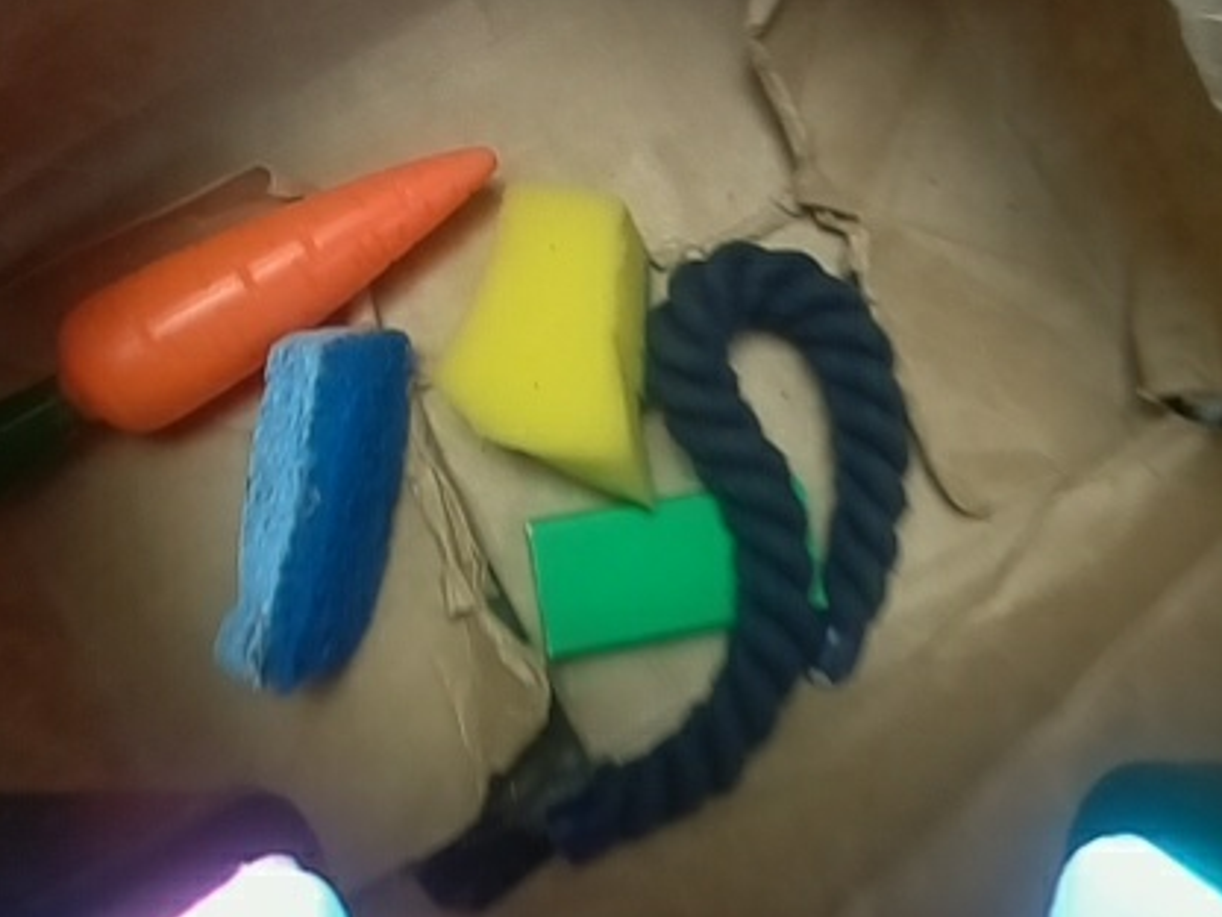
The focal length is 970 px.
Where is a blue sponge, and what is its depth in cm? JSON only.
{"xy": [333, 424], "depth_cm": 18.7}
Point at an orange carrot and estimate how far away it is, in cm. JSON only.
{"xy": [157, 345], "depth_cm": 18.4}
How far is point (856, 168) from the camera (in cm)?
22.0
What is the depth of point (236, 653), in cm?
18.3
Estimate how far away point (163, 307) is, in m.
0.185
